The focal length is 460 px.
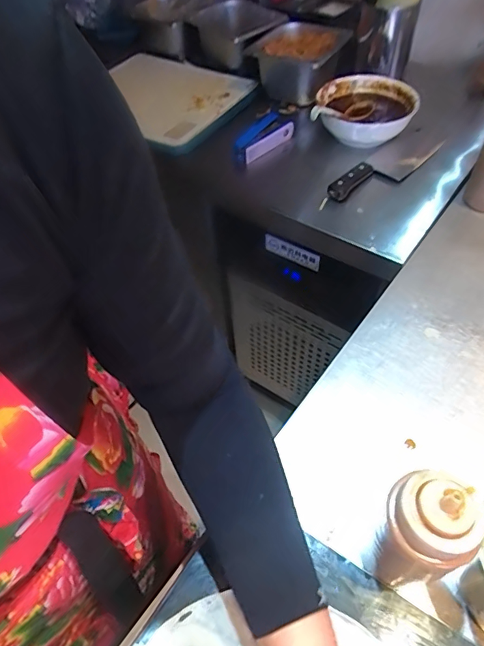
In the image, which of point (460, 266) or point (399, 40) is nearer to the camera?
point (460, 266)

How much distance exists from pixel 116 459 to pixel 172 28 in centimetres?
97.3

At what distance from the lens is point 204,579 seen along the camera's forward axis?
40.4 cm

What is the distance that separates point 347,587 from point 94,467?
244 mm

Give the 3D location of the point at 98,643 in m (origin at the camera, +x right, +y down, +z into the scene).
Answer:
(-0.168, 0.374, 0.531)

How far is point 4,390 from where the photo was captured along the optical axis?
0.192 metres

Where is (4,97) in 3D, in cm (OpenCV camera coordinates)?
(-8.6, -8.1, 16.8)

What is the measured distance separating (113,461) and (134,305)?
8.79 inches

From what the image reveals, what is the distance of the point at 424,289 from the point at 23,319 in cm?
54.8

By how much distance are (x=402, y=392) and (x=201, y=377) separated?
1.042 feet

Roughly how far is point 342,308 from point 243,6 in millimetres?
745

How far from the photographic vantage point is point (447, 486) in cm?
30.7

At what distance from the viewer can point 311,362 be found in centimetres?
101.5

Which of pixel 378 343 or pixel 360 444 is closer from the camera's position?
pixel 360 444

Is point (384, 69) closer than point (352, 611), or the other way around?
point (352, 611)

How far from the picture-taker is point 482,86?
93.7cm

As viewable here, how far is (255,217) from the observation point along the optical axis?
81.8cm

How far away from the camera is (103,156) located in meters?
0.203

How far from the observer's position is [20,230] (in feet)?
0.608

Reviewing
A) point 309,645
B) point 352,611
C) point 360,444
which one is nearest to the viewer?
point 309,645

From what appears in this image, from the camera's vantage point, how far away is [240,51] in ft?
3.114

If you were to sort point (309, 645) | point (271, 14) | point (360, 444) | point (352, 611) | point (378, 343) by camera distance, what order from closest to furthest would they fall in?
point (309, 645) < point (352, 611) < point (360, 444) < point (378, 343) < point (271, 14)

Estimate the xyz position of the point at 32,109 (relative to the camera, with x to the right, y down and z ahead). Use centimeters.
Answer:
(-7.8, -8.0, 17.4)
